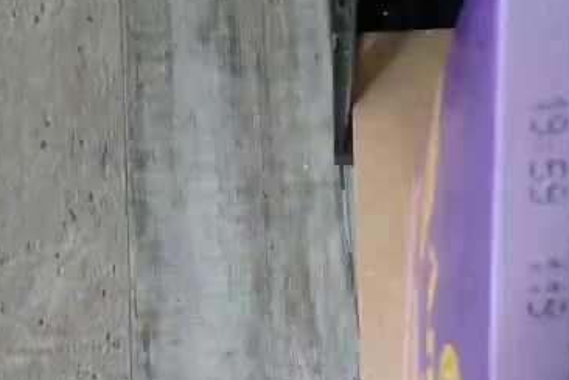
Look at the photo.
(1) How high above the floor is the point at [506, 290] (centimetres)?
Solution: 27.4 centimetres
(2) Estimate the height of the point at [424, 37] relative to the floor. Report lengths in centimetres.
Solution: 7.5 centimetres
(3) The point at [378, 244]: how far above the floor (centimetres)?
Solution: 7.4 centimetres
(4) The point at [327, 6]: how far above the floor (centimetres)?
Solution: 0.0 centimetres
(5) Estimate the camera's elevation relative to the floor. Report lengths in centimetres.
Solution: 37.6 centimetres
